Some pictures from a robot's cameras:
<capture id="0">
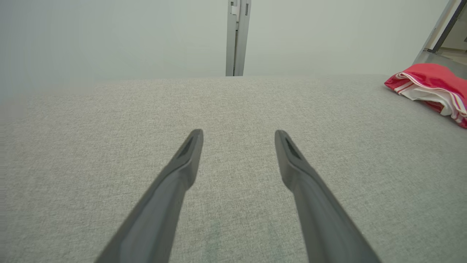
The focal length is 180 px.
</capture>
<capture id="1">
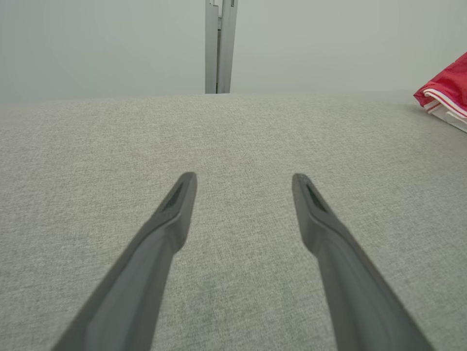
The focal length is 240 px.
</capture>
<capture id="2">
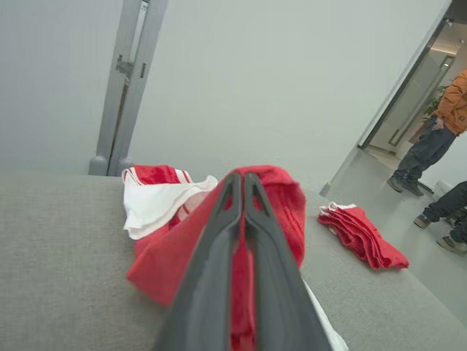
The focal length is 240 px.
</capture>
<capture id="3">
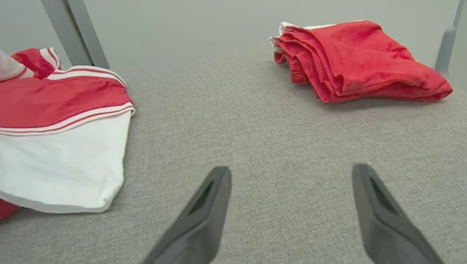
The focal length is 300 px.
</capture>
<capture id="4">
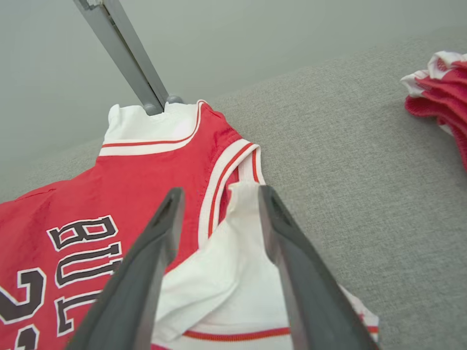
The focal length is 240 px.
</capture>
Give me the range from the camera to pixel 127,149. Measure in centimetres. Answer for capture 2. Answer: It's roughly 65.9 cm from the lens.
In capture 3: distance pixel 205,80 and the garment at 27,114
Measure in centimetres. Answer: It comes to 18.0 cm.
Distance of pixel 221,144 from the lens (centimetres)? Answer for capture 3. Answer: The camera is 27.4 cm from pixel 221,144.
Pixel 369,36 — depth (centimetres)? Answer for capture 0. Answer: About 78.1 cm.
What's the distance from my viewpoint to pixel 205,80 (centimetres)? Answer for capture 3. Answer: Roughly 38.3 cm from the viewpoint.
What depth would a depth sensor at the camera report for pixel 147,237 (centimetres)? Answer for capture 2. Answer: Somewhere near 25.4 cm.
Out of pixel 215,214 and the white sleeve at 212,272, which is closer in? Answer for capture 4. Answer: The white sleeve at 212,272, by the look of it.
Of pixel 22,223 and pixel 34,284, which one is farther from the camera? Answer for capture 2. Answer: My answer is pixel 22,223.
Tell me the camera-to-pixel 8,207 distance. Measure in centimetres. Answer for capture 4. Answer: About 25.8 cm from the camera.
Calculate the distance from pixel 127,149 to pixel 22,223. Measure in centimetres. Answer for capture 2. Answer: Straight line: 45.0 cm.
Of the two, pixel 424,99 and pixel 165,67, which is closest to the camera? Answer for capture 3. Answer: Pixel 424,99 is closer.
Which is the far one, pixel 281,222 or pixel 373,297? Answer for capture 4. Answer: Pixel 373,297 is deeper.
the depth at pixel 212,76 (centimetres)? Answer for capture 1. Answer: Looks like 67.4 cm.
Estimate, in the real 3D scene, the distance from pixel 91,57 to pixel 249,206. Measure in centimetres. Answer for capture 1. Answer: 59.9 cm
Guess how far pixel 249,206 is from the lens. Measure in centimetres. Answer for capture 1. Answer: Approximately 19.5 cm.
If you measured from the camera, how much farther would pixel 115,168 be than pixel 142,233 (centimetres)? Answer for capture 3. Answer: Estimated 4.4 cm.
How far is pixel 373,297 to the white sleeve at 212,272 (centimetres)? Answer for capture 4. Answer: Around 9.4 cm.
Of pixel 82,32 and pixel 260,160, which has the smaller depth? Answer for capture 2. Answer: Going with pixel 82,32.
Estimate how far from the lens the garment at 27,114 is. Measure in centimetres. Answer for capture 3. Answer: 30.8 cm, roughly.
